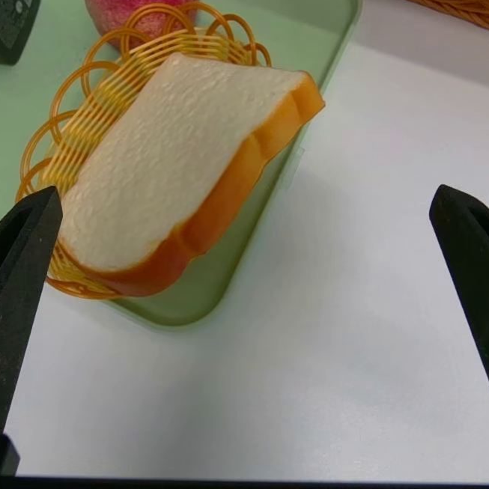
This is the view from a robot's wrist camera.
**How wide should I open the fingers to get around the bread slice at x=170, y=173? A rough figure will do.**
13 centimetres

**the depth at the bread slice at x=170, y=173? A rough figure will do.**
23 centimetres

